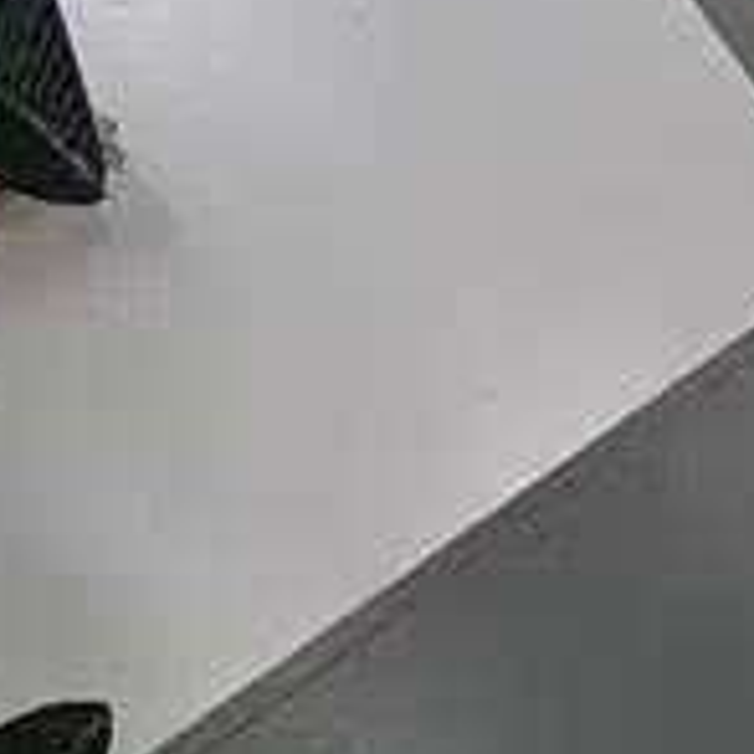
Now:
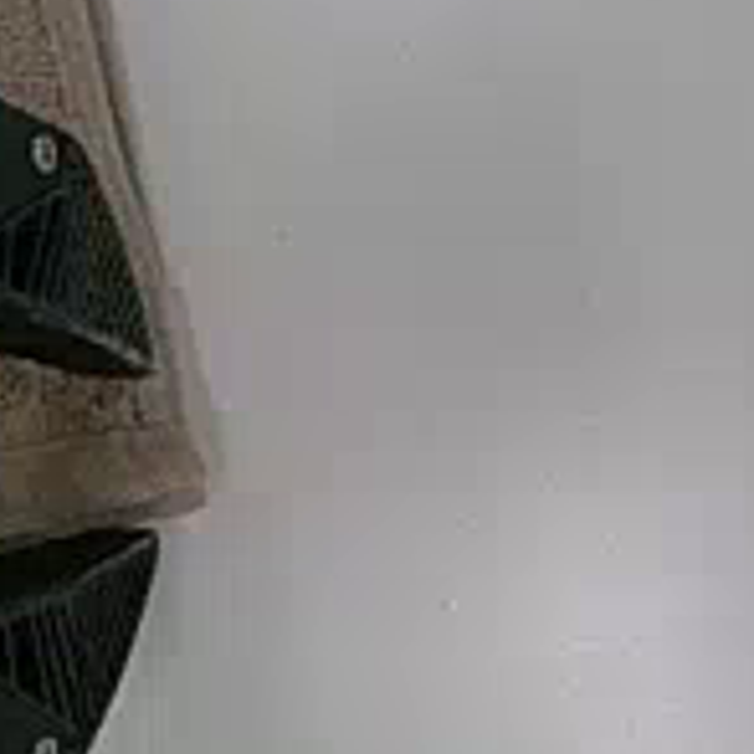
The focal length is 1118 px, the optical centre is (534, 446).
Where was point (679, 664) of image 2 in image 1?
[514, 254]
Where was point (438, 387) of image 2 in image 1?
[267, 87]
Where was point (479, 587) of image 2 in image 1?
[343, 214]
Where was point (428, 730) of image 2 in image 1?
[336, 310]
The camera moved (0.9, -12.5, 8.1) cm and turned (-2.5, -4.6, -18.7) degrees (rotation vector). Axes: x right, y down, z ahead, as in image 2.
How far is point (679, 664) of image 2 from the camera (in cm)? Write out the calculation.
Match in image 1: (514, 254)
Lens distortion: small
Corrected for the turn = (514, 254) rotated by (2.5, 4.6, 18.7) degrees = (674, 222)
Disparity in y = 222 - 664 = -442 px
Pixels from centre = 222 - 446 = -224 px
Depth = (focal length * move down - pixels from centre * move ahead) / disparity = (1118 * (-12.5) - (-224) * 8.1) / (-442) = (-13975 - (-1814.4)) / (-442) = -12160.6 / (-442) = 27.5 cm
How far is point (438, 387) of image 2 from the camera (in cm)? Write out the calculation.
Match in image 1: (267, 87)
Lens distortion: small
Corrected for the turn = (267, 87) rotated by (2.5, 4.6, 18.7) degrees = (492, -15)
Disparity in y = -15 - 387 = -402 px
Pixels from centre = -15 - 446 = -461 px
Depth = (focal length * move down - pixels from centre * move ahead) / disparity = (1118 * (-12.5) - (-461) * 8.1) / (-402) = (-13975 - (-3734.1)) / (-402) = -10240.9 / (-402) = 25.5 cm
